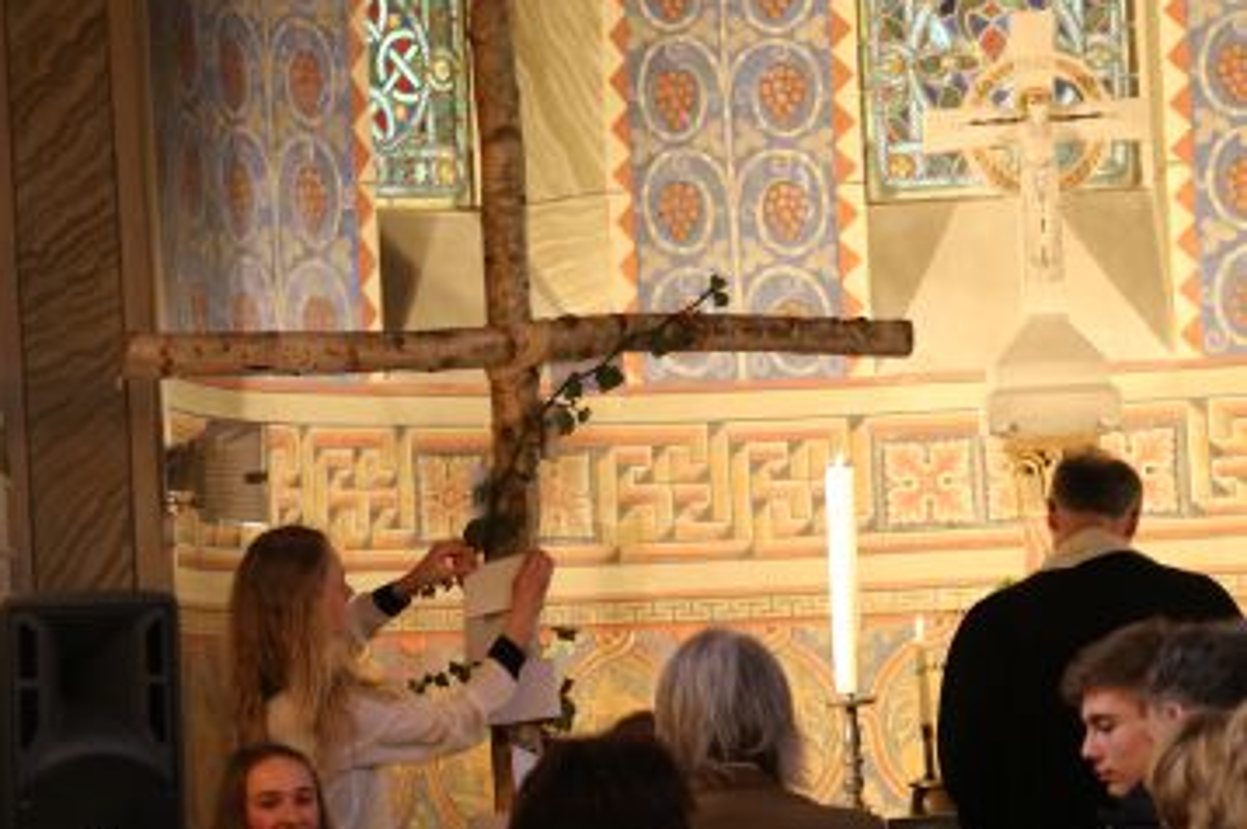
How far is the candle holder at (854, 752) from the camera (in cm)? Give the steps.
Edge pixels: (854, 693), (855, 810)
Real span ≈ 30.8 cm
Span in pixels = sqrt((855 - 854)^2 + (810 - 693)^2) = 117 px
Focal length ≈ 4140 px
Depth = focal length * real span / span in pixels = 4140 * 30.8 / 117 = 1089.8 cm
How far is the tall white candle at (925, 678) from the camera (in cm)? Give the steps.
Edge pixels: (920, 617), (927, 725)
Real span ≈ 31.3 cm
Span in pixels = sqrt((927 - 920)^2 + (725 - 617)^2) = 108 px
Depth = focal length * real span / span in pixels = 4140 * 31.3 / 108 = 1199.8 cm
